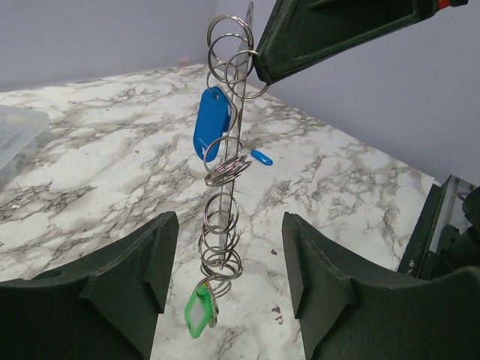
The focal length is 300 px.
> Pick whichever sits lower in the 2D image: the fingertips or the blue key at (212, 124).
the fingertips
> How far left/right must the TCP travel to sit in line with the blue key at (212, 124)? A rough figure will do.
left by 1 cm
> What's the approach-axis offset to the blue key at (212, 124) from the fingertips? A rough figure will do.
4 cm
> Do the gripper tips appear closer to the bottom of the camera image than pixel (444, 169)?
yes
